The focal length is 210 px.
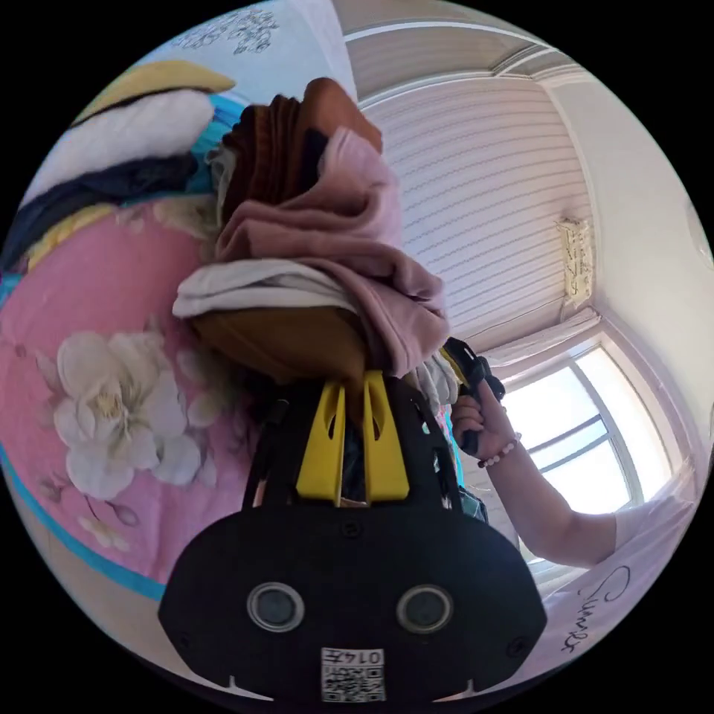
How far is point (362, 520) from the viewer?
47mm

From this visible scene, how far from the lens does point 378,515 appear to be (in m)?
0.049
